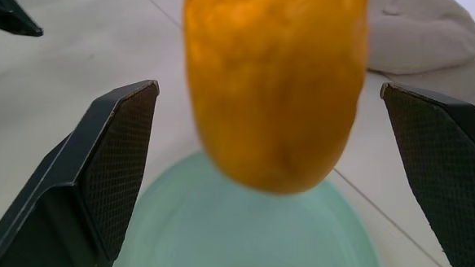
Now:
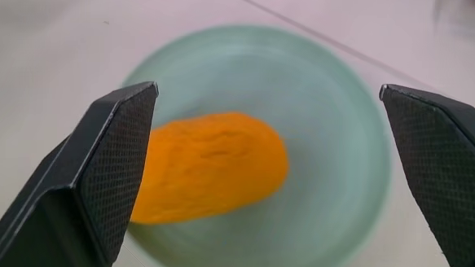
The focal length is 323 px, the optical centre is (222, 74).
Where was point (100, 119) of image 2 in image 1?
on the gripper
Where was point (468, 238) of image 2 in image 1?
on the gripper
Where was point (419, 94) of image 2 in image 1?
on the gripper
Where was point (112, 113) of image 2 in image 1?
on the gripper
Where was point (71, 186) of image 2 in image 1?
on the gripper
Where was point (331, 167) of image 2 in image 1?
out of view
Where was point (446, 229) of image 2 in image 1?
on the gripper
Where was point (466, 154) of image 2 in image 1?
on the gripper
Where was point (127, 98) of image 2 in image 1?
on the gripper
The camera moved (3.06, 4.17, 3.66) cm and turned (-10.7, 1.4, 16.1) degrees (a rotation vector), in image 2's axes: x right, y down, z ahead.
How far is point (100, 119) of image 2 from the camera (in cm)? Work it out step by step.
Same point in image 1: it moves with the camera, so can't triangulate
Estimated depth: about 7.0 cm
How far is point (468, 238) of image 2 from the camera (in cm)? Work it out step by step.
Same point in image 1: it moves with the camera, so can't triangulate
Estimated depth: about 6.5 cm
